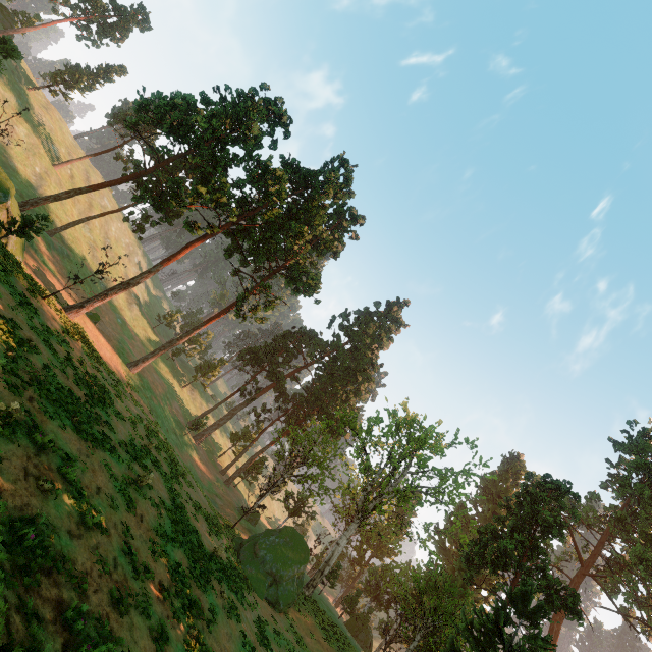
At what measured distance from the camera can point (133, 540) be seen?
12484 mm

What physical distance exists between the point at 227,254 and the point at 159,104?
15607mm

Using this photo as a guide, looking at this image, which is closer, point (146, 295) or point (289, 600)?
point (289, 600)

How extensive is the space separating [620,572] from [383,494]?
37233 mm

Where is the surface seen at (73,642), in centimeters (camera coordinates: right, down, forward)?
(-532, 667, 688)

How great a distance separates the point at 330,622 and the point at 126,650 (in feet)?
91.7

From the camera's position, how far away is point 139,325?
55.1m

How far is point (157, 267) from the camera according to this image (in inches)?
1253

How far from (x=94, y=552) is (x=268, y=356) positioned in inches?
1753

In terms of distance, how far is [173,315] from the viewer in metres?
61.9

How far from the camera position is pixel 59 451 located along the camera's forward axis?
11.4 m

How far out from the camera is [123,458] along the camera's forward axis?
54.4ft

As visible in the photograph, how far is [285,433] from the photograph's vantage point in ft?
162

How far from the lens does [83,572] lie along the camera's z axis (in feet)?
27.9

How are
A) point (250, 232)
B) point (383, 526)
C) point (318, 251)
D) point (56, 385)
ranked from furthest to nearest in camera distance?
point (383, 526)
point (318, 251)
point (250, 232)
point (56, 385)

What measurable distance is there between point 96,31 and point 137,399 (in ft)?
225

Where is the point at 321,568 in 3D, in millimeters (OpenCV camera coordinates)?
(-442, 23442, 31453)

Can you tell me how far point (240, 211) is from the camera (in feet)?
127

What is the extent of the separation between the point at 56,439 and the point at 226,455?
51.6 meters

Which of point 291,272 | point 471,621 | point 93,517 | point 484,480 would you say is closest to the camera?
point 93,517

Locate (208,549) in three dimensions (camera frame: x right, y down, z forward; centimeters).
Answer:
(-713, 1355, 1975)

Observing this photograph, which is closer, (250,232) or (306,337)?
(250,232)

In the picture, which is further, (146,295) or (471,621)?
(146,295)
